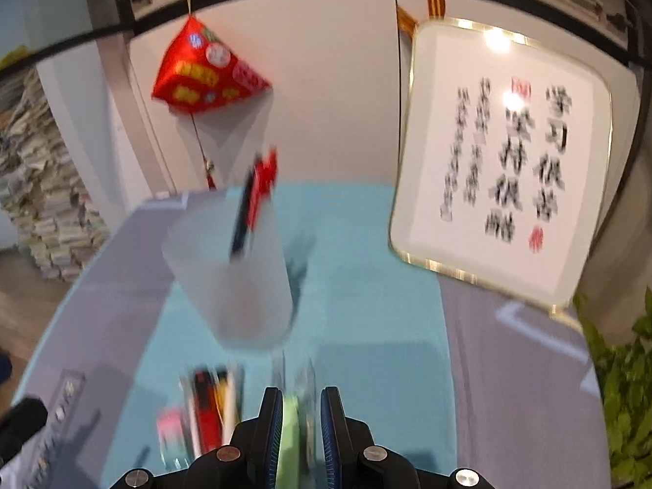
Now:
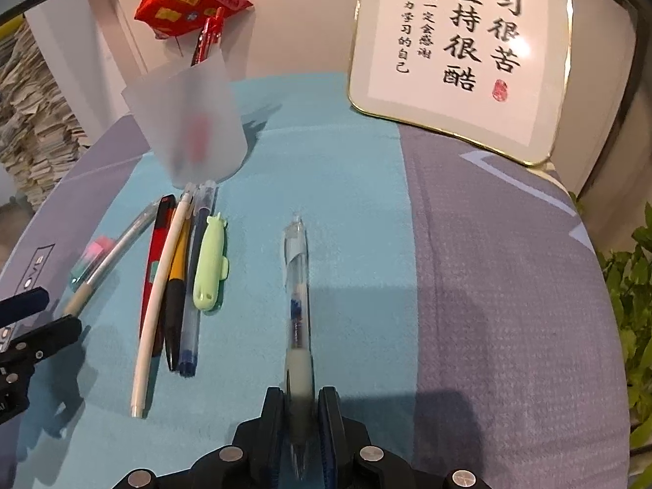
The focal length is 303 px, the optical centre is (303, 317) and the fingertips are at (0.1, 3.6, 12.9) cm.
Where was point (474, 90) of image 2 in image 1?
[512, 239]
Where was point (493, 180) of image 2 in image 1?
[523, 343]
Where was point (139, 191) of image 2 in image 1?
[179, 341]
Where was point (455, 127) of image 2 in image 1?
[489, 276]
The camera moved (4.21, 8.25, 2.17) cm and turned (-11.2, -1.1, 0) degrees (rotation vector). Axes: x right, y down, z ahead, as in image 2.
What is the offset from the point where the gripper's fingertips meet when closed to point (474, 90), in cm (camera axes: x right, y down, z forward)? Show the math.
Same point in image 1: (512, 239)
Lens distortion: too large to triangulate
Depth by eye: about 16.7 cm
Right of the camera: about 14.2 cm
Down from the camera: about -18.8 cm
From the fingertips = (right, down, depth) - fingertips = (14.2, -18.8, 16.7) - (0.1, 3.6, 12.9) = (14.1, -22.4, 3.8) cm
Between the fingers? no
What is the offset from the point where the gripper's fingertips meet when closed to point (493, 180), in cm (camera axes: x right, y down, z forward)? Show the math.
Same point in image 1: (523, 343)
Lens distortion: too large to triangulate
Depth by eye: about 17.7 cm
Right of the camera: about 14.3 cm
Down from the camera: about -10.3 cm
From the fingertips = (right, down, depth) - fingertips = (14.3, -10.3, 17.7) - (0.1, 3.6, 12.9) = (14.2, -13.9, 4.8) cm
Between the fingers? no
